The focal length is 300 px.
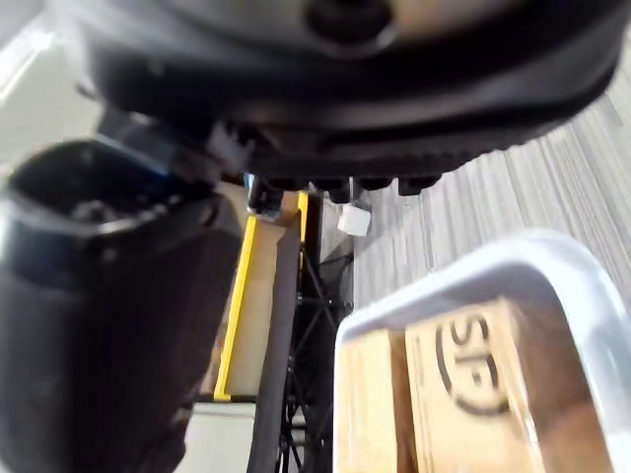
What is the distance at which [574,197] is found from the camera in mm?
718

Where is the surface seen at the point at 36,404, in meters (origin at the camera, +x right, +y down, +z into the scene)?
(-0.044, 0.025, 0.045)

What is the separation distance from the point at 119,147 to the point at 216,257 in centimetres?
2.6

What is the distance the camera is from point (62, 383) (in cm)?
4.5

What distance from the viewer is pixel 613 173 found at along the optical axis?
649mm

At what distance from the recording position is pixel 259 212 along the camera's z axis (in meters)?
0.122

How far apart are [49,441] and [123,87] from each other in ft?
0.191

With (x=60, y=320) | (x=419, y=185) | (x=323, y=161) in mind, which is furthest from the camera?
(x=419, y=185)

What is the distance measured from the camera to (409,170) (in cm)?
7.2

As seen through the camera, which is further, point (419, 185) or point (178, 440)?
point (419, 185)

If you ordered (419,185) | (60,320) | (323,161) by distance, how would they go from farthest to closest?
(419,185), (323,161), (60,320)

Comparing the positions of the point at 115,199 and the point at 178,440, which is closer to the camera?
the point at 115,199

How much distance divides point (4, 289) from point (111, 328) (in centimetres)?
1.5

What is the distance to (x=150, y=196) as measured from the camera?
0.165 feet

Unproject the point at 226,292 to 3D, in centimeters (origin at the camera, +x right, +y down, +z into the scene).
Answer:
(-2.2, 1.2, 6.8)

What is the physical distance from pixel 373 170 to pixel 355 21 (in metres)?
0.034

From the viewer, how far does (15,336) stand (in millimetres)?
43

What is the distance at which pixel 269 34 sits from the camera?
0.137ft

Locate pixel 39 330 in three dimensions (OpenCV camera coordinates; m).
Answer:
(-0.041, 0.013, 0.043)

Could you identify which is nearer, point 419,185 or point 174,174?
point 174,174

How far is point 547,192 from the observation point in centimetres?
78.0

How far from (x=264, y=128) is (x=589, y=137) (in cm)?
94.8

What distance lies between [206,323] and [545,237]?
0.745 feet
